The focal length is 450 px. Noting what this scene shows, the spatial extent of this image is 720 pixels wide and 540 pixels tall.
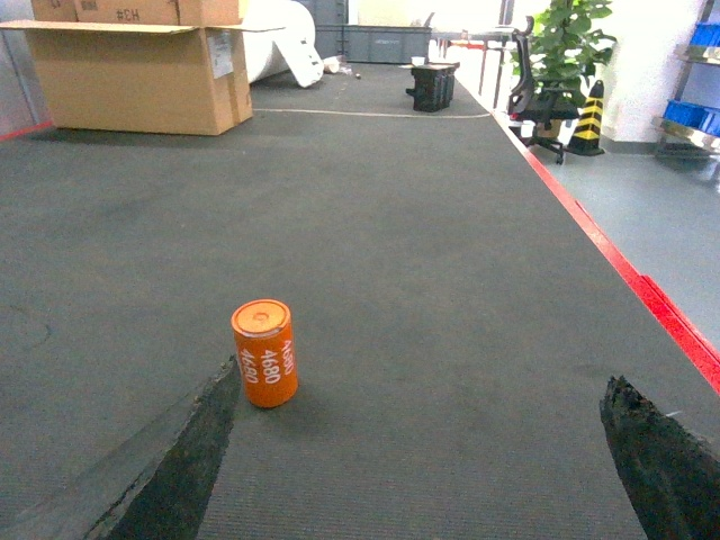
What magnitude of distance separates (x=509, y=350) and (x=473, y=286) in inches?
4.87

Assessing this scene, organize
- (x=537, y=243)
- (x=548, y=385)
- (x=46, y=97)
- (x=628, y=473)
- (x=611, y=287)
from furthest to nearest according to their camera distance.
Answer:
(x=46, y=97) → (x=537, y=243) → (x=611, y=287) → (x=548, y=385) → (x=628, y=473)

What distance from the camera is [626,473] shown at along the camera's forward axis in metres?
0.092

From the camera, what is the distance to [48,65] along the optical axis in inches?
43.82

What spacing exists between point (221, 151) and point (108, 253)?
51.0 cm

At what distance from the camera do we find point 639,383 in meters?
0.421

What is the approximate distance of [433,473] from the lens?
1.099ft

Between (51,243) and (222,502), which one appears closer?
(222,502)

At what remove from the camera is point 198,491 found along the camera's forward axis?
0.269 feet

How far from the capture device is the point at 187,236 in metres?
0.662

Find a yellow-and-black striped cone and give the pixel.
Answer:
[585, 118]

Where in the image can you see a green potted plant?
(563, 51)

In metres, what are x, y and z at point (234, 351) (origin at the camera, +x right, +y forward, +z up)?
(-0.130, 0.443, -0.069)

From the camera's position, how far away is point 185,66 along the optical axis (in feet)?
3.533

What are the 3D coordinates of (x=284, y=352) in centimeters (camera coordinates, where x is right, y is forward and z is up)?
(-6.7, 36.1, -5.7)

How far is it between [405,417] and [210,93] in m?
1.019

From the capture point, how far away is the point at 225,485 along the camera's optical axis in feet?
1.055

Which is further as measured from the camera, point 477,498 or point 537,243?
point 537,243

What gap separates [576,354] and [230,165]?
78.0 centimetres
